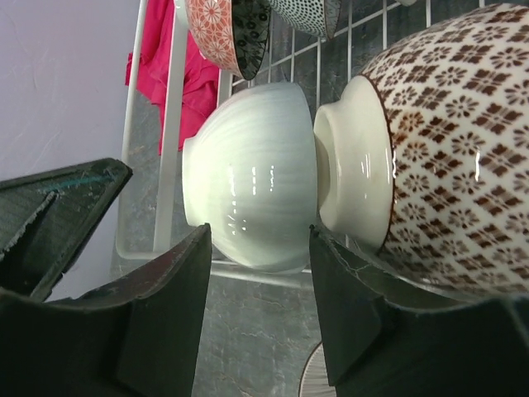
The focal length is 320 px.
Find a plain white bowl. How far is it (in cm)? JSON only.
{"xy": [250, 179], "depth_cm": 14.9}
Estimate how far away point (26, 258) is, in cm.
15.5
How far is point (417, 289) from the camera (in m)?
0.079
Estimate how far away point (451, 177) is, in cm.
9.2
